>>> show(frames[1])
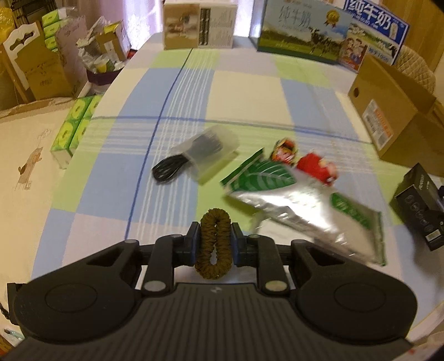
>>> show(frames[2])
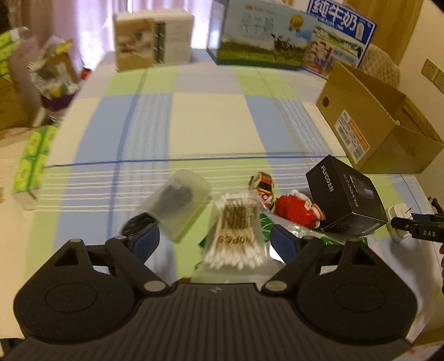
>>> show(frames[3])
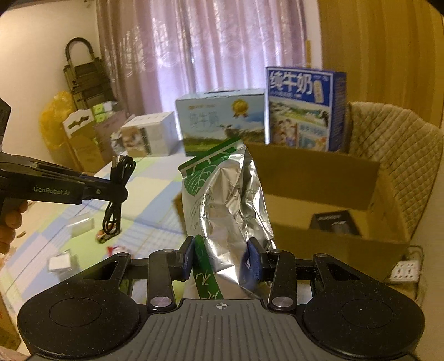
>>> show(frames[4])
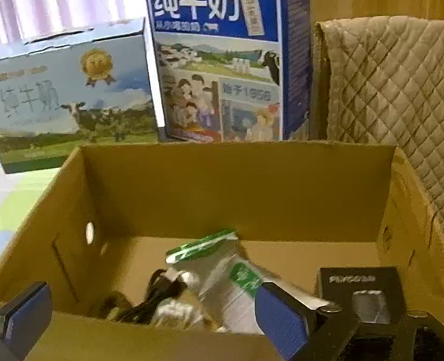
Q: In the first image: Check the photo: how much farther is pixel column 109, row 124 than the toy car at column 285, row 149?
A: 41 millimetres
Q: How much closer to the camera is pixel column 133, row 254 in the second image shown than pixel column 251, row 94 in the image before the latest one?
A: 456 millimetres
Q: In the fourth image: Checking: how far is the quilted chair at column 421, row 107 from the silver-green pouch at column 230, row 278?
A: 487 millimetres
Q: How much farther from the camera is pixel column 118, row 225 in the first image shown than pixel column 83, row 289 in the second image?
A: 156 millimetres
